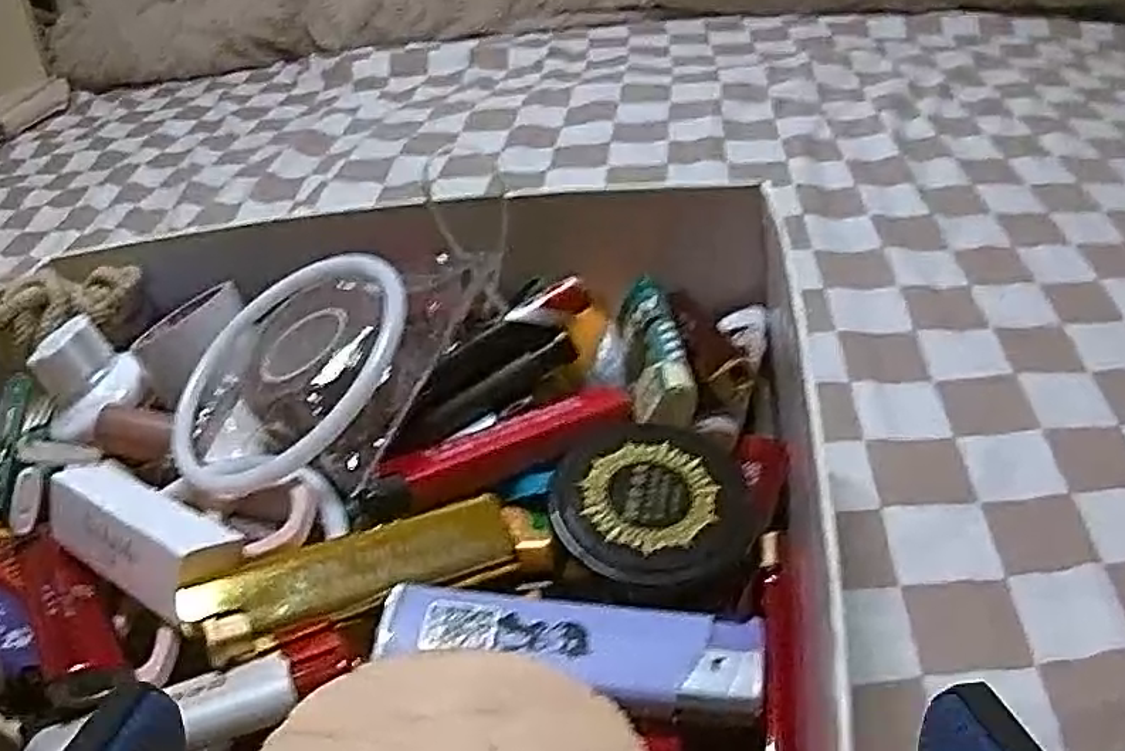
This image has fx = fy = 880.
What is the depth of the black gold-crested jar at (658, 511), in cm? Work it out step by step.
Physical size ~ 4.7 cm
Opposite edges: (548, 511), (754, 511)
Apparent size = 754 - 548 = 206 px
Depth = focal length * physical size / apparent size = 880 * 4.7 / 206 = 20.1 cm
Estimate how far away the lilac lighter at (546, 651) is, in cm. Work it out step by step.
Physical size ~ 7.8 cm
Opposite edges: (375, 635), (763, 673)
Apparent size = sqrt((763 - 375)**2 + (673 - 635)**2) = 390 px
Depth = focal length * physical size / apparent size = 880 * 7.8 / 390 = 17.6 cm
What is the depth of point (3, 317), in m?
0.282
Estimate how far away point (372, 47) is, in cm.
87.0
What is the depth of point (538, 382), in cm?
25.3
